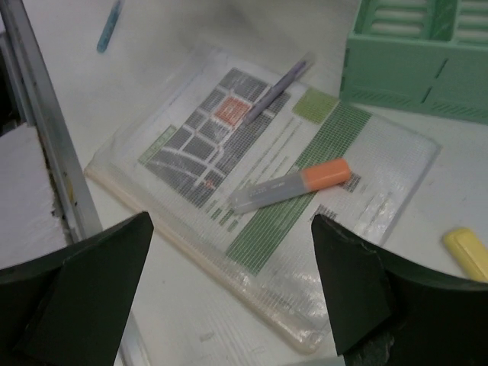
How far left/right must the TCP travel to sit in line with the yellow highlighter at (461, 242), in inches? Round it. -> Something like 7 inches right.
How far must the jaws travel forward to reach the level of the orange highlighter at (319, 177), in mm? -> Looks like 106 millimetres.
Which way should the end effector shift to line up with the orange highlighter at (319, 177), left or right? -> The orange highlighter at (319, 177)? right.
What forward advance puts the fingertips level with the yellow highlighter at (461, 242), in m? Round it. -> 0.04 metres from the fingertips.
